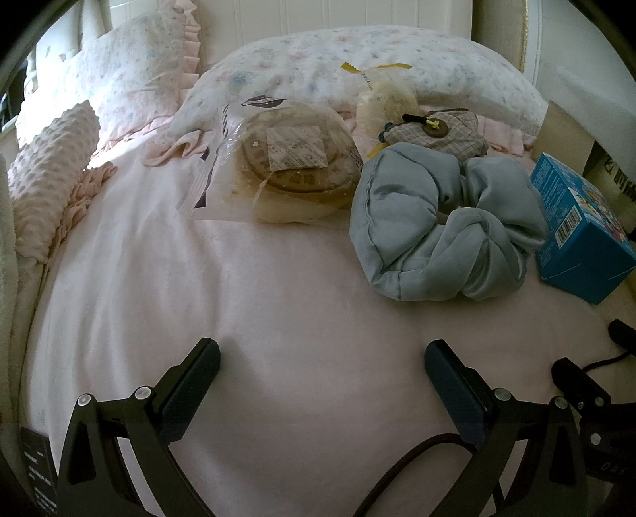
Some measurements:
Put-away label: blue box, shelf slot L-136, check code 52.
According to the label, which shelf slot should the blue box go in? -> The blue box should go in shelf slot L-136.
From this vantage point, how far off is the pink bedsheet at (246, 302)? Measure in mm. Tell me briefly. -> Maybe 114 millimetres.
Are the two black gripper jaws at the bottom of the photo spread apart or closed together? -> The gripper jaws are spread apart.
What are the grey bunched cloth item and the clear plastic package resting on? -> They are resting on a bed with a pale pink sheet.
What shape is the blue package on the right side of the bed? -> It is a rectangular box.
